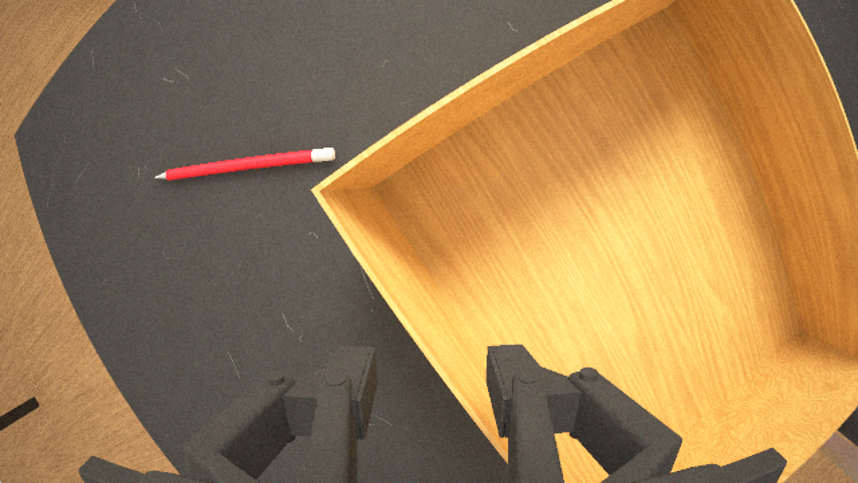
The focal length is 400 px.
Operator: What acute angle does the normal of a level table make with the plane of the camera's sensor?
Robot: approximately 81 deg
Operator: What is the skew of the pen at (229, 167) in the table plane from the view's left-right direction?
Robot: approximately 3 deg
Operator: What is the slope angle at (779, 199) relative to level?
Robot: approximately 90 deg
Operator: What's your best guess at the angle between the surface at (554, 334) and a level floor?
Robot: approximately 0 deg
